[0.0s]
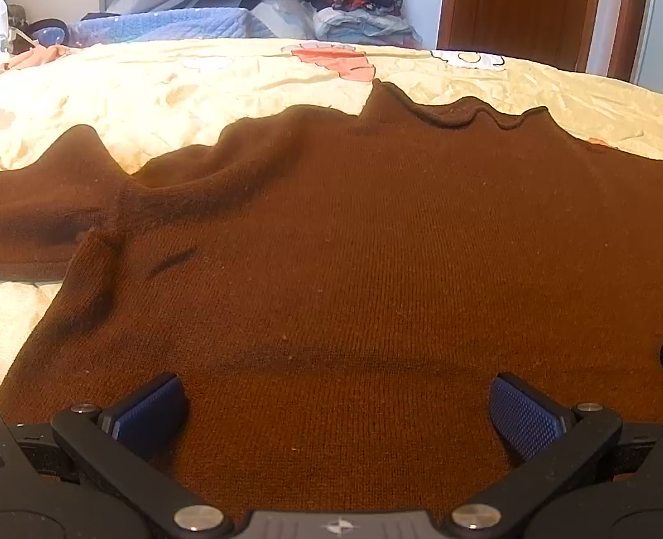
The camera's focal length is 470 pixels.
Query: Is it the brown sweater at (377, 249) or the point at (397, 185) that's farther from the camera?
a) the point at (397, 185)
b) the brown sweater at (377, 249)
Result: a)
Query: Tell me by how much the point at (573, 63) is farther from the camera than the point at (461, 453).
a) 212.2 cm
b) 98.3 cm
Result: a)
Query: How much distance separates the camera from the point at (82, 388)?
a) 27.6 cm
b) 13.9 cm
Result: b)
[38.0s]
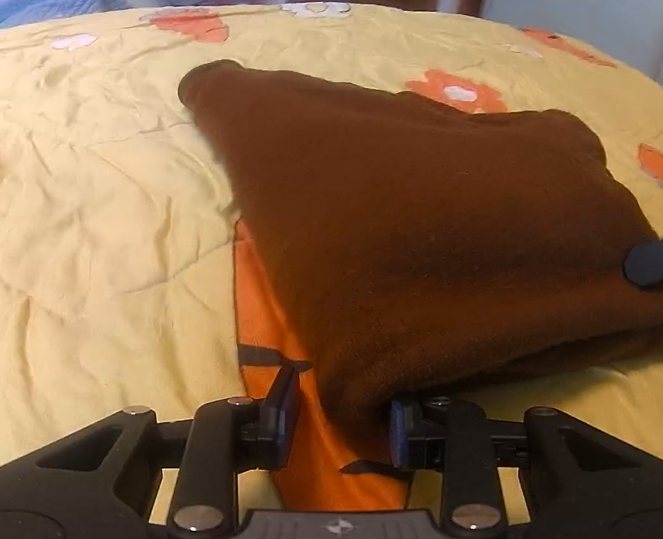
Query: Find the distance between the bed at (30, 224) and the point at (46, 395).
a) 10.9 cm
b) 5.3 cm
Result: a)
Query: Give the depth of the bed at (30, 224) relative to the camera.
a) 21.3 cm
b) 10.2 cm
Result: a)
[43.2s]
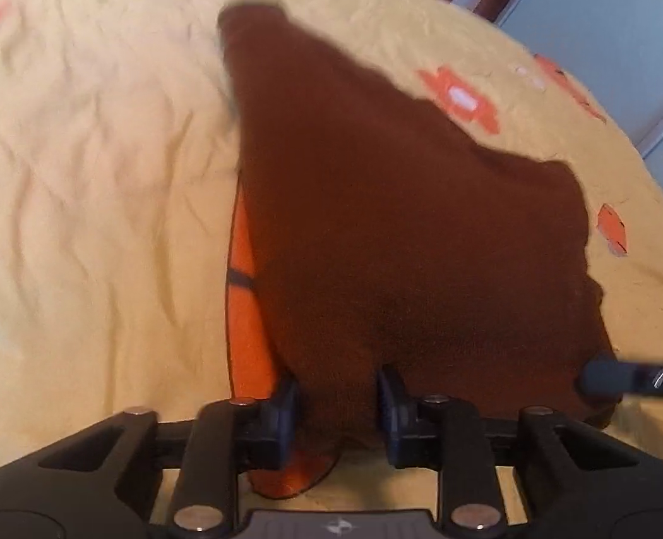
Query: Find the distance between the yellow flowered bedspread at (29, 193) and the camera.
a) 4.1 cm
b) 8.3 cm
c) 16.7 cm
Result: c)
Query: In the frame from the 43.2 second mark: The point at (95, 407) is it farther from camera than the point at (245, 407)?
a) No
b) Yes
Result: b)
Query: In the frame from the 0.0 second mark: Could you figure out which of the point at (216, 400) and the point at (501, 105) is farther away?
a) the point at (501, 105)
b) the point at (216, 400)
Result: a)
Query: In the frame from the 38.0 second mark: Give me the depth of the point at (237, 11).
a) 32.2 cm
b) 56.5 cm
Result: b)
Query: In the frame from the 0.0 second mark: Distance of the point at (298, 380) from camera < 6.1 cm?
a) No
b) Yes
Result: a)
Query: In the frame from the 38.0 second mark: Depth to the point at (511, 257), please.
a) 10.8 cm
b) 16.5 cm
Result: b)
